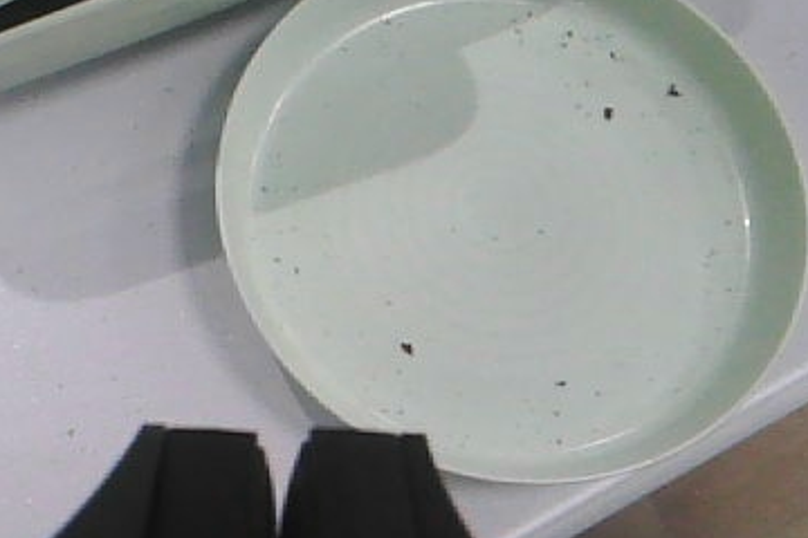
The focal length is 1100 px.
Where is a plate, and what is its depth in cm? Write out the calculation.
Location: (515, 198)
Endpoints: (218, 210), (806, 210)
Span in pixels = 806 - 218 = 588 px
Real span: about 18.8 cm
Depth = focal length * real span / span in pixels = 1100 * 18.8 / 588 = 35.2 cm
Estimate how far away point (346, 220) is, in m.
0.363
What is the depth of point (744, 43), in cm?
39.7
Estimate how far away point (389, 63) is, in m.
0.384
